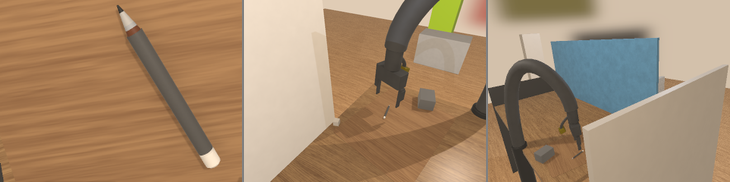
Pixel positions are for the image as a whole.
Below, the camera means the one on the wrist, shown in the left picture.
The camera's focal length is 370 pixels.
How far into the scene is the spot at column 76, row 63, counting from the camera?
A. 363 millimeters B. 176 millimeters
B
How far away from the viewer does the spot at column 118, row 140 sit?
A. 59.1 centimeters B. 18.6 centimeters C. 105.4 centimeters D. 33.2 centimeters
B
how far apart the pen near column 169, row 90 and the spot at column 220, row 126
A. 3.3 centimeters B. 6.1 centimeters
A
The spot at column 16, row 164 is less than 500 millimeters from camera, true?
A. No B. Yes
B
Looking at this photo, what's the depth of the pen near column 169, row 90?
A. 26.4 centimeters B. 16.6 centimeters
B
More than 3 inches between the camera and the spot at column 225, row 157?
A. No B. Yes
B
